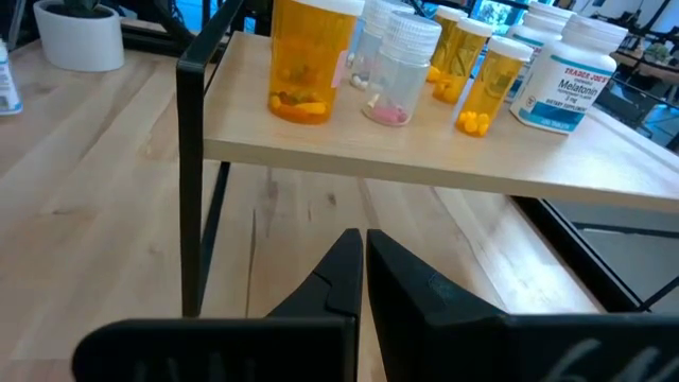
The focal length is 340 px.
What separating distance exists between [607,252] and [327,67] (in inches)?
15.53

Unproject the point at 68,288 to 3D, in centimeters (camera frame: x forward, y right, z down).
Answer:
(23.6, -18.5, 6.6)

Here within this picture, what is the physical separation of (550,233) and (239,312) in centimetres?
37.4

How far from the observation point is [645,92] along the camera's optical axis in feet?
9.41

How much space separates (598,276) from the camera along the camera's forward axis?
14.14 inches

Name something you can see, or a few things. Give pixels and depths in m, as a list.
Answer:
- shelf (425, 159): 0.193 m

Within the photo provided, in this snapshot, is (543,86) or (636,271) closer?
(543,86)

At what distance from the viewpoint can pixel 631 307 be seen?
1.072 ft

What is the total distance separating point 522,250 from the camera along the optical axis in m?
0.39

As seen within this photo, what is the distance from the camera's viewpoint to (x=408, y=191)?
43.6 centimetres

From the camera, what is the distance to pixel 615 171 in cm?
24.7

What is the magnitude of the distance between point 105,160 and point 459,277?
1.220 feet

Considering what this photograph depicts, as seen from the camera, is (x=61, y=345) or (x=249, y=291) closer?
(x=61, y=345)

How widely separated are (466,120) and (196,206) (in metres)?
0.18

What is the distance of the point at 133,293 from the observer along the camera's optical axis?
0.24 metres

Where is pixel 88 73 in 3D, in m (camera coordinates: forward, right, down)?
(0.494, -0.358, -0.171)

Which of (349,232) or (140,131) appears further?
(140,131)

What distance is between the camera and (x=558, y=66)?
25.5cm
